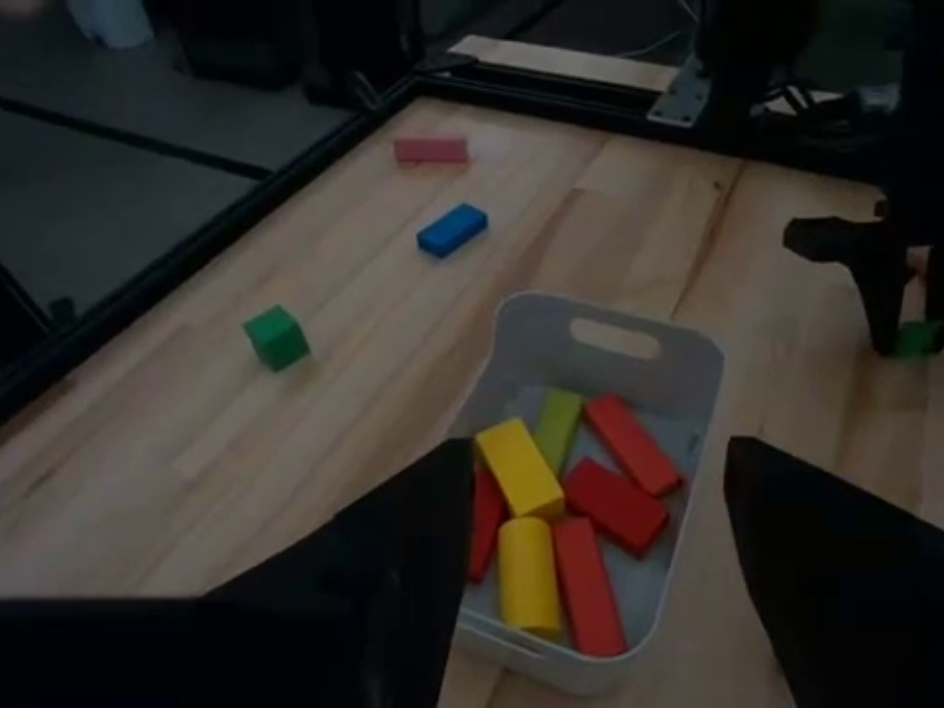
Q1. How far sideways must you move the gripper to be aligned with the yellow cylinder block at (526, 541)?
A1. left by 2.1 centimetres

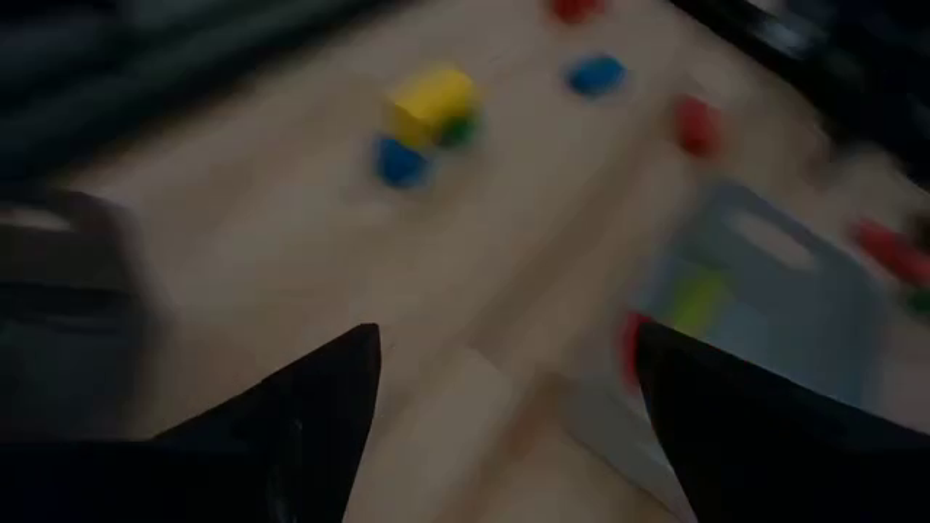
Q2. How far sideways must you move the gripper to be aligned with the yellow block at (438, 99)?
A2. left by 3.1 centimetres

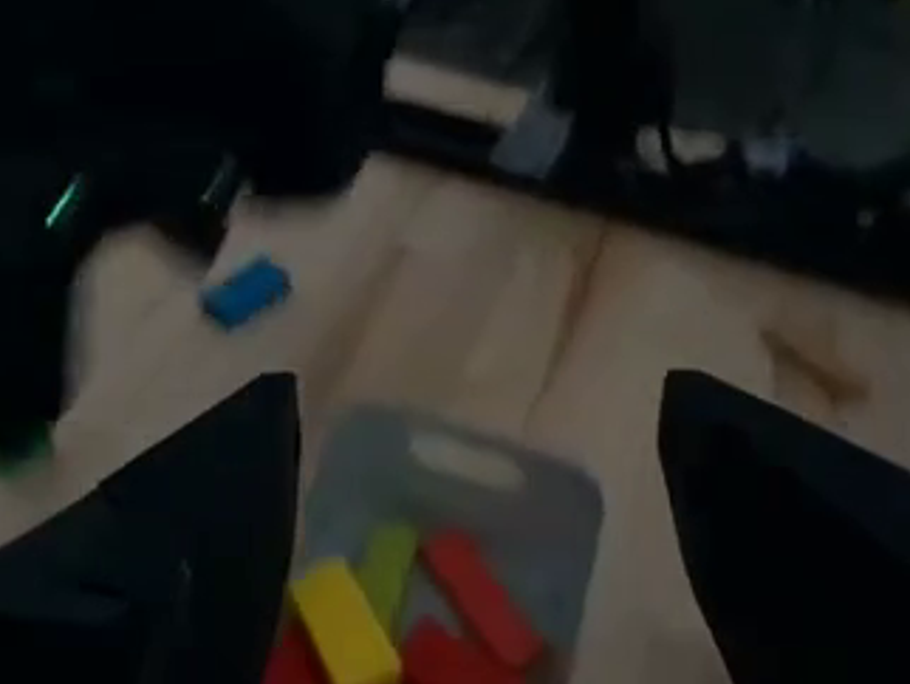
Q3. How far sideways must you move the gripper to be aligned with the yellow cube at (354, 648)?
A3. left by 3.2 centimetres

